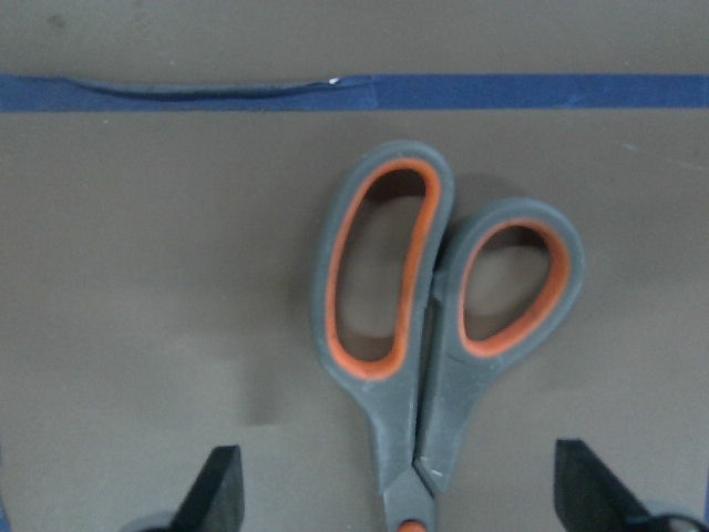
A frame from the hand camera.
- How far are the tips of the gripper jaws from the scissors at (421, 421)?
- 1.3 cm
